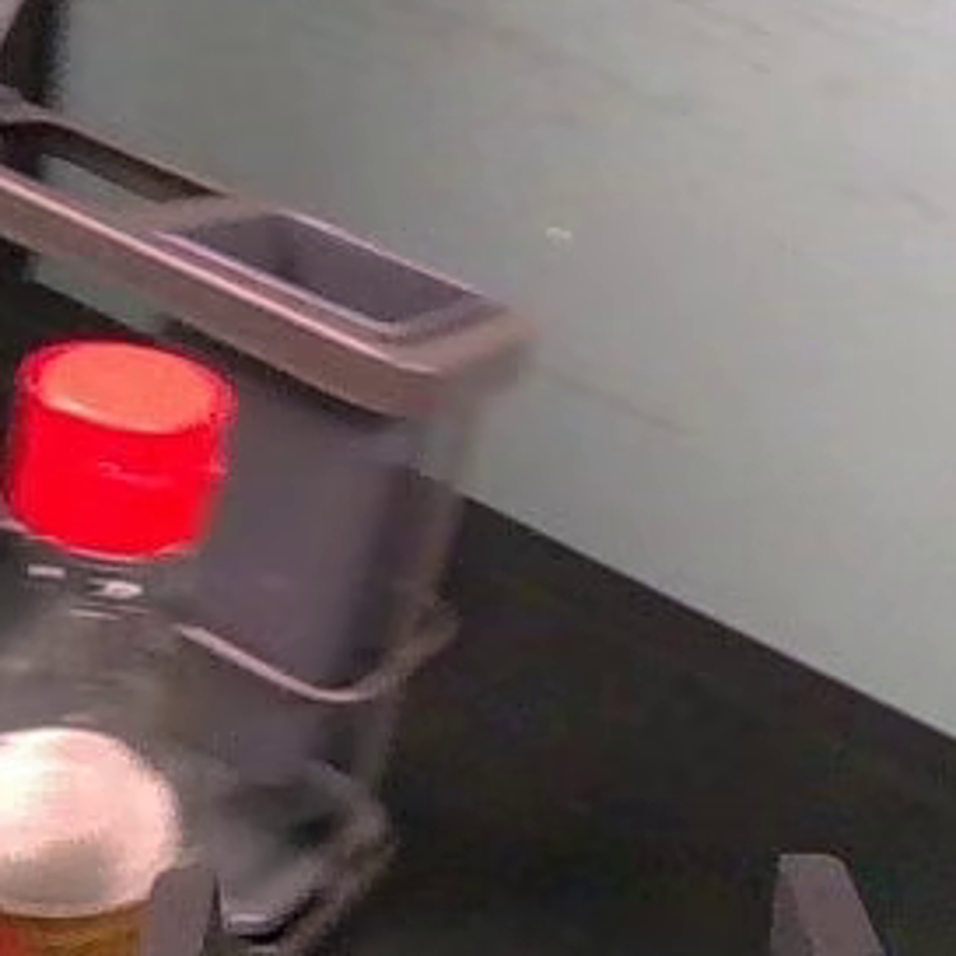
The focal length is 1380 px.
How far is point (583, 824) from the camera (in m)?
0.411
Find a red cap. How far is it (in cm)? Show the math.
Location: (113, 456)
Endpoints: (12, 432), (223, 467)
Apparent size = √((223 − 12)² + (467 − 432)²) = 214 px
Actual size ≈ 3.1 cm
Distance = focal length × actual size / apparent size = 1380 × 3.1 / 214 = 20.0 cm
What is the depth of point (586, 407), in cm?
87.1
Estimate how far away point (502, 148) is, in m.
0.861
